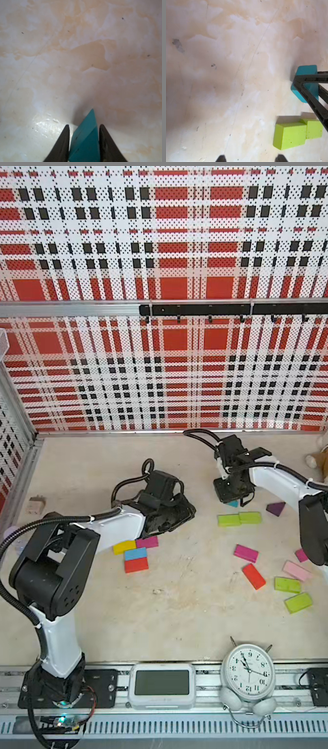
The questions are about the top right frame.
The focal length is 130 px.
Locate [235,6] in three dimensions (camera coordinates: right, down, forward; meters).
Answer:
(-0.011, -0.071, 0.138)

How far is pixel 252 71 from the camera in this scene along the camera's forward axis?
0.153 metres

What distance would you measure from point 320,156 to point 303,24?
0.830ft

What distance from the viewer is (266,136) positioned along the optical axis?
17.0 centimetres

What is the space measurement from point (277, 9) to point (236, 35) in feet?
0.251

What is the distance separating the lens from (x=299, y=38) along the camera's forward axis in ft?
0.678

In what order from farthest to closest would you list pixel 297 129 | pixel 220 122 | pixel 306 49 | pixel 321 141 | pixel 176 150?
pixel 321 141, pixel 306 49, pixel 297 129, pixel 220 122, pixel 176 150

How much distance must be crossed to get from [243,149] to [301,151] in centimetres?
13.4

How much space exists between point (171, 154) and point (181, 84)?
0.177ft

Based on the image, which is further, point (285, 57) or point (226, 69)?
point (285, 57)

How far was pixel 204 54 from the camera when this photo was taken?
120 millimetres

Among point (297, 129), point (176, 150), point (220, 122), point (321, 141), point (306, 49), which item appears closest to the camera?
point (176, 150)

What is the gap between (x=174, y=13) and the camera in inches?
4.17

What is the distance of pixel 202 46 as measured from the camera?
0.119 metres

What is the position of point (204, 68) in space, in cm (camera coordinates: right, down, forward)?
(-3.9, -1.0, 12.0)

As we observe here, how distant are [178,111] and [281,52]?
142mm

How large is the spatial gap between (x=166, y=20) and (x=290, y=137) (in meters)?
0.182

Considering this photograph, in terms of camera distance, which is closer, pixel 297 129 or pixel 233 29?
pixel 233 29

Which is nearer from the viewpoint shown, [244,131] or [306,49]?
[244,131]

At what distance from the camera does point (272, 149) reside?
178mm

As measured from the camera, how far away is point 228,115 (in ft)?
0.448

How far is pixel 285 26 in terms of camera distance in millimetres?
186

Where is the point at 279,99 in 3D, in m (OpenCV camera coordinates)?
(0.046, 0.024, 0.183)
